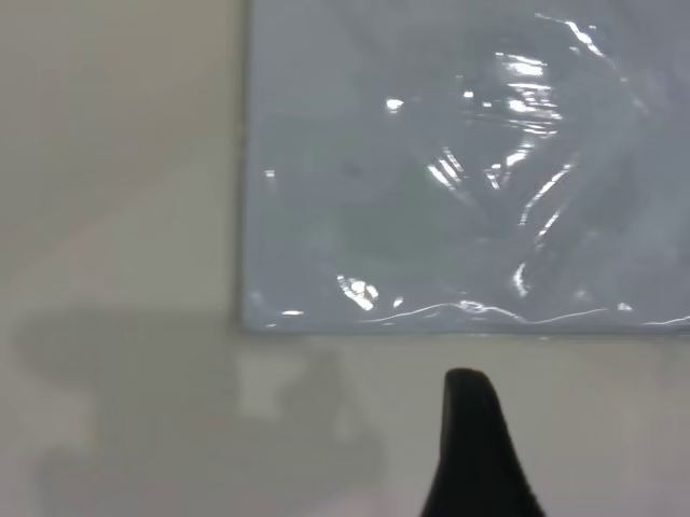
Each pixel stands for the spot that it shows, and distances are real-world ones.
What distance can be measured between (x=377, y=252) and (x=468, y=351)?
0.070m

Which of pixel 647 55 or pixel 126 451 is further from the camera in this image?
pixel 647 55

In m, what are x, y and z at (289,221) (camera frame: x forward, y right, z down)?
(0.324, -0.031, -0.022)

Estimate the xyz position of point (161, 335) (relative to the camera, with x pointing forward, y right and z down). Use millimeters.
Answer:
(300, -86, 31)

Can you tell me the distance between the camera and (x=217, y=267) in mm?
311

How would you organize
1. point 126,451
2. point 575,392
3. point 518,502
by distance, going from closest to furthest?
point 518,502 < point 126,451 < point 575,392

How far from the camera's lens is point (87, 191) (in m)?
0.300

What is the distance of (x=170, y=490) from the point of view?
0.292m

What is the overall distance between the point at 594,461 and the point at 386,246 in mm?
160

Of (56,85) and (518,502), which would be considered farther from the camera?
(56,85)

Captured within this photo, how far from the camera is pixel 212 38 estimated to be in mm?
326

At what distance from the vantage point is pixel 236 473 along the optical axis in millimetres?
301

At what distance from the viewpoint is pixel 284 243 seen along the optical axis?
32.1cm

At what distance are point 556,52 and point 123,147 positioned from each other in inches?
9.58

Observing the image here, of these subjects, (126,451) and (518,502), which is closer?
(518,502)

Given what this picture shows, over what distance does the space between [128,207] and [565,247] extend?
0.229m

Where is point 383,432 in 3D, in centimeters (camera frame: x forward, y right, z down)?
(32.3, 1.5, 8.1)

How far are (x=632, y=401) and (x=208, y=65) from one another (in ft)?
0.936

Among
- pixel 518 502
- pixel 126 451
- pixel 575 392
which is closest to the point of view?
pixel 518 502

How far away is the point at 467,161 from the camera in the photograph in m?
0.356

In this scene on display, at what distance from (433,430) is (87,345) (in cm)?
16.8

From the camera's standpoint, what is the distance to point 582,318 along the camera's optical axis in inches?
14.27

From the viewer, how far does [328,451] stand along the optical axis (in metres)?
0.314
